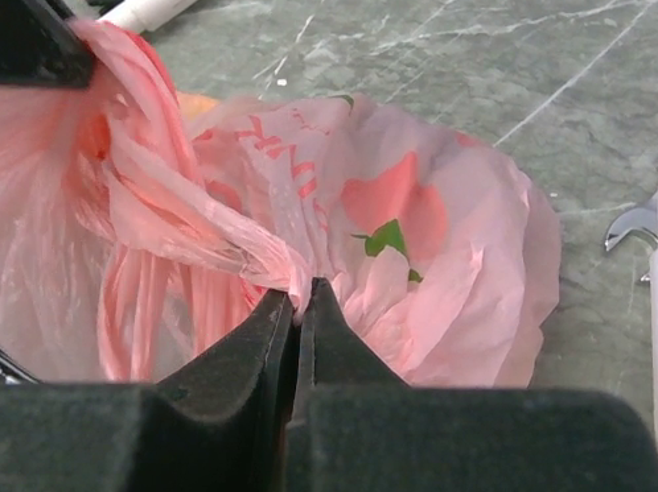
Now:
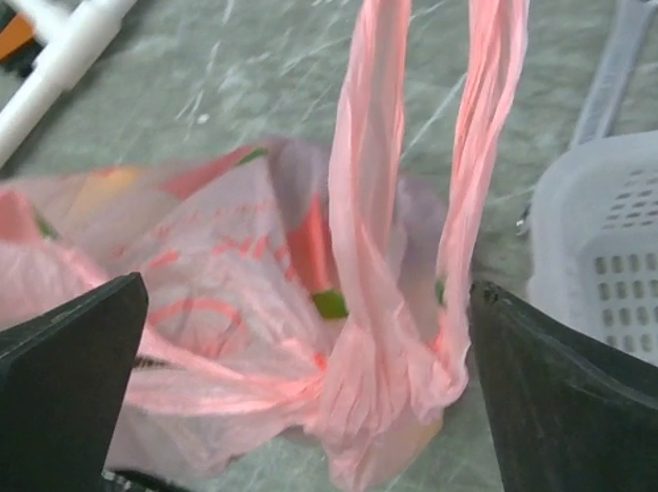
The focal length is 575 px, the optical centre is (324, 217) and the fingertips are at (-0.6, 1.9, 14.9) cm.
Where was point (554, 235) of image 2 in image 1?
out of view
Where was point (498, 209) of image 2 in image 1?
[584, 220]
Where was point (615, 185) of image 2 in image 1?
out of view
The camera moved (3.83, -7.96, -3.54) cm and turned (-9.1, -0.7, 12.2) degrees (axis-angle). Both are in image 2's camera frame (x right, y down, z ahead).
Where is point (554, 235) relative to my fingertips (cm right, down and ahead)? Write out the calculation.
In image 1: out of view, so can't triangulate
Depth ≈ 26.3 cm
Right of the camera = (x - centre x) · depth / focal length = (554 - 324) · 26.3 / 575 = 10.5 cm
Down from the camera = (y - centre y) · depth / focal length = (235 - 217) · 26.3 / 575 = 0.8 cm
From the fingertips = (right, down, depth) - fingertips = (10.5, 0.8, 26.3) - (-0.6, 1.9, 14.9) = (11.1, -1.1, 11.4) cm
Would the fingertips close on that exact spot? no
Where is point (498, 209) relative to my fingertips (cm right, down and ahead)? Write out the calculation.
In image 1: (584, 220)
Lens distortion: small
With the camera's turn undone = (584, 220) rotated by (9.1, 0.7, -12.2) degrees = (582, 71)
Parallax in y = 71 - 209 = -138 px
Pixels from centre = 71 - 217 = -146 px
Depth = (focal length · move down - pixels from centre · move ahead) / parallax = (575 · (-7.96) - (-146) · (-3.54)) / (-138) = (-4577 - 516.84) / (-138) = -5093.84 / (-138) = 36.9 cm
Right of the camera = (x - centre x) · depth / focal length = (498 - 324) · 36.9 / 575 = 11.2 cm
Down from the camera = (y - centre y) · depth / focal length = (209 - 217) · 36.9 / 575 = -0.5 cm
From the fingertips = (right, down, depth) - fingertips = (11.2, -0.5, 36.9) - (-0.6, 1.9, 14.9) = (11.8, -2.4, 22.0) cm
Would the fingertips close on that exact spot? no
